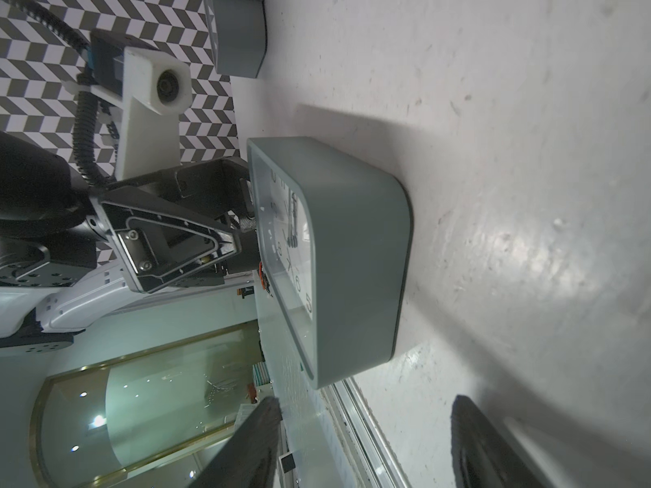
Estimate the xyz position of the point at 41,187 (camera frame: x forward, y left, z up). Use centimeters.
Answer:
(21.3, 20.7, 3.9)

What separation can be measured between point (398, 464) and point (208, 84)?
27.93 inches

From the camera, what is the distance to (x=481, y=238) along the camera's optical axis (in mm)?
78

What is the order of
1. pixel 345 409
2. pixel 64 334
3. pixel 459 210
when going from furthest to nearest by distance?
pixel 64 334, pixel 345 409, pixel 459 210

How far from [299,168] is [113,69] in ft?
0.57

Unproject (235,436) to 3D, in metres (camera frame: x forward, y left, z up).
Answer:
(0.079, 0.026, -0.052)

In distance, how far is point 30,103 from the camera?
53.4cm

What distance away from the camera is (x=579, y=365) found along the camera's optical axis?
0.06 metres

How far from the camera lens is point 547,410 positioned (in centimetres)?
7.0

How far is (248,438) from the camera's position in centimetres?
7.8

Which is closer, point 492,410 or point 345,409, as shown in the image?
point 492,410

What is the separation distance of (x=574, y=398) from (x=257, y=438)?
0.08 meters

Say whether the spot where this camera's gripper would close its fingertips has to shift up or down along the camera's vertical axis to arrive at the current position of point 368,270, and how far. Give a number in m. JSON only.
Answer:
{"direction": "up", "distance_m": 0.043}

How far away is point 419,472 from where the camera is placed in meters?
0.14

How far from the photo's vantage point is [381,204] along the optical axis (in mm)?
100

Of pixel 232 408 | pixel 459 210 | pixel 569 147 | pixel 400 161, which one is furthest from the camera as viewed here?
pixel 232 408

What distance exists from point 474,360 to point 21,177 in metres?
0.29

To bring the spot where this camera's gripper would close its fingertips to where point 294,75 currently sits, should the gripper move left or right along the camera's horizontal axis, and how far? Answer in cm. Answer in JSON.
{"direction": "left", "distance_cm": 2.7}

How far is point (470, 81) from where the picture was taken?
0.07 meters

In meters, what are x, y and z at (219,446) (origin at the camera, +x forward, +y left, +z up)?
(0.078, 0.030, -0.054)

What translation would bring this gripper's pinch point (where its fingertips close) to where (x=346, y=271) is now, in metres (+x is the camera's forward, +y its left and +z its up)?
(0.008, -0.002, 0.043)

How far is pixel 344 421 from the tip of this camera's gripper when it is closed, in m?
0.15

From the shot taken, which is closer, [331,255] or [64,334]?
[331,255]

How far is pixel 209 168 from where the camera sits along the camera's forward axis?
25.5cm

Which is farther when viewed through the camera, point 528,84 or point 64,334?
point 64,334

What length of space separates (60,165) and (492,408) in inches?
12.28

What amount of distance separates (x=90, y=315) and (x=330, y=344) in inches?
18.50
